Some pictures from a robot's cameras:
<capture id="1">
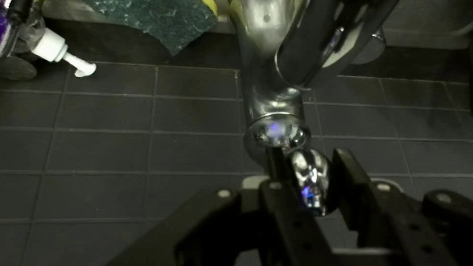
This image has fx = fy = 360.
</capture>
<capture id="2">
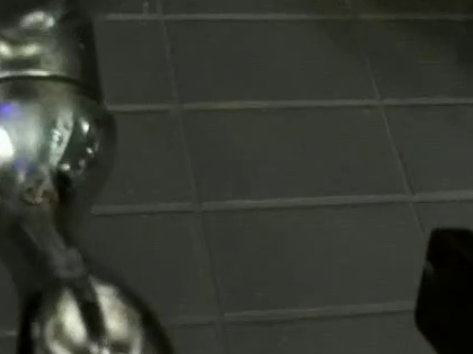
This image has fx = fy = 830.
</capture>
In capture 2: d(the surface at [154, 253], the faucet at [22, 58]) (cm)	16.5
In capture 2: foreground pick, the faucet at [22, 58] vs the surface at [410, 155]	faucet at [22, 58]
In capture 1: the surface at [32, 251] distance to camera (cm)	36.8
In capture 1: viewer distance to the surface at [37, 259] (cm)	36.5
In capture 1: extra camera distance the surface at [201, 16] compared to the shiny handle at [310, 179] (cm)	17.5
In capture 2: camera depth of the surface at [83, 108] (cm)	20.4
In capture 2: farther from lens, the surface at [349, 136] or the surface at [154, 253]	surface at [349, 136]
